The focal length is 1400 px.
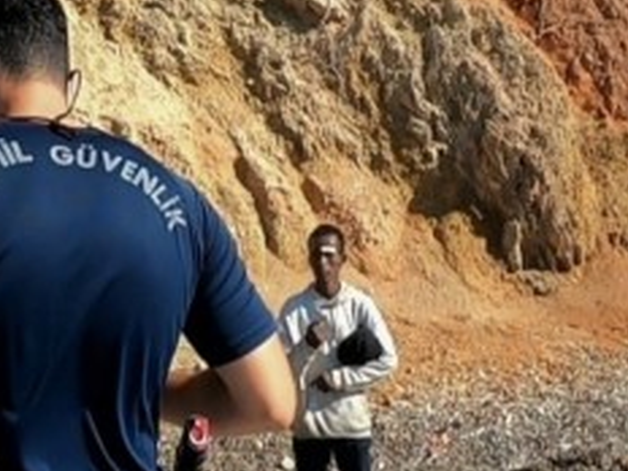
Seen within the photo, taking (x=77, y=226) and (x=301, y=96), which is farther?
(x=301, y=96)

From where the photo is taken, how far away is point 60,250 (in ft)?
7.16

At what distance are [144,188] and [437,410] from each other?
719 cm

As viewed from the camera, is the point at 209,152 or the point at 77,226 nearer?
the point at 77,226

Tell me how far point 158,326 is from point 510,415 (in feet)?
23.6

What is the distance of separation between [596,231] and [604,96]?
119 centimetres

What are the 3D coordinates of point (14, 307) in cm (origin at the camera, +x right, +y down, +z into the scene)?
(-47, 11, 217)

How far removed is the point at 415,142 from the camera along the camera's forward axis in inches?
438

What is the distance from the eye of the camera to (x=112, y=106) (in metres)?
10.5

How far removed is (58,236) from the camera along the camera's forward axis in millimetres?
2182

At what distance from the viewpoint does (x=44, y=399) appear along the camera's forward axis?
2.23 metres

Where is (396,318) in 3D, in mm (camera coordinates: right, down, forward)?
(599, 613, 10491)

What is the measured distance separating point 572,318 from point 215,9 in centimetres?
360

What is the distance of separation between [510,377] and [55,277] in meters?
7.85

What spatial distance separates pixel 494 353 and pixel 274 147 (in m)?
2.35

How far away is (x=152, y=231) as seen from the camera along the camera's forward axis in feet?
7.42

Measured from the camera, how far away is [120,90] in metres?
10.6

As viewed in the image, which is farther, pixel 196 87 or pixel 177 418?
pixel 196 87

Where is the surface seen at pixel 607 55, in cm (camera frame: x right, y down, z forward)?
(232, -143, 1177)

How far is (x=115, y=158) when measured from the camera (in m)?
2.28

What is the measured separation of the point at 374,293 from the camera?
10.6 meters
